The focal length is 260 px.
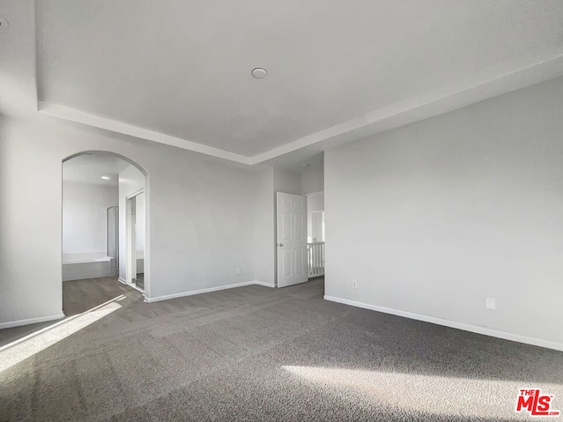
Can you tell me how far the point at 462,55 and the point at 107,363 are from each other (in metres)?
4.37

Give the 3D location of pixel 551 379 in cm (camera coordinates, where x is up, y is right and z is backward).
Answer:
(-134, 215, -211)

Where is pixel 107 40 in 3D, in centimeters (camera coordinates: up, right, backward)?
(145, -148, -223)

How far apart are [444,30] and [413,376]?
2.87 meters

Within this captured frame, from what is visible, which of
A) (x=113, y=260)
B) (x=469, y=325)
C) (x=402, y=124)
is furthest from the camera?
(x=113, y=260)

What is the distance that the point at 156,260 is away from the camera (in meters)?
4.58

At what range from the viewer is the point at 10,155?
3.38m

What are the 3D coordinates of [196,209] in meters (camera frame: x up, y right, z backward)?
(0.03, -1.67, -5.21)

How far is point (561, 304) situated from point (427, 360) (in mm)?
1495

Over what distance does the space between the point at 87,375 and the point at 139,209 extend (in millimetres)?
5156

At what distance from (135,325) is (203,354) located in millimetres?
1392

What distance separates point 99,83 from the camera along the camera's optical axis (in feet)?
9.38

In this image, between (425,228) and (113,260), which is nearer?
(425,228)

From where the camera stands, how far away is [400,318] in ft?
11.7

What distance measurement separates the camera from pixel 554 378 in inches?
83.4

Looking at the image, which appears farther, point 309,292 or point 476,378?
point 309,292

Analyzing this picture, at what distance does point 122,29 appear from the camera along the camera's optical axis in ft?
6.97

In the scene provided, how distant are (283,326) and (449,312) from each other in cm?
207

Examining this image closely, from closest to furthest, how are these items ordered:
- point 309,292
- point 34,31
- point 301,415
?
point 301,415 < point 34,31 < point 309,292

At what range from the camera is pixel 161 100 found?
3258 millimetres

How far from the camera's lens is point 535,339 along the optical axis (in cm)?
271

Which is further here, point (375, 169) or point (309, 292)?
point (309, 292)

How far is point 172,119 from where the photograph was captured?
3.79 m
